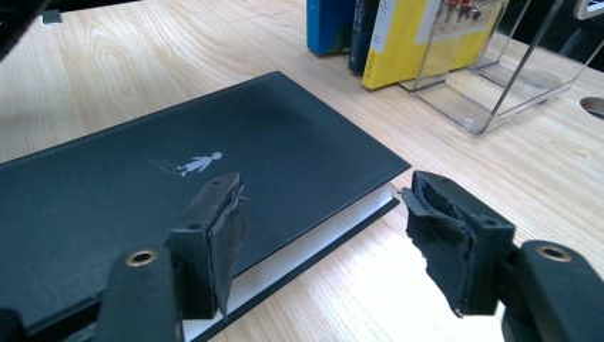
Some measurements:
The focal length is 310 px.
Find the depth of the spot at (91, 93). Looks like 30.2 centimeters.
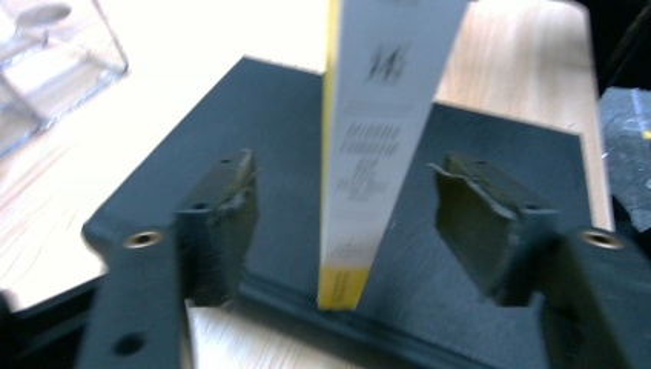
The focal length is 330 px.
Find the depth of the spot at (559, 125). Looks like 24.3 centimeters.
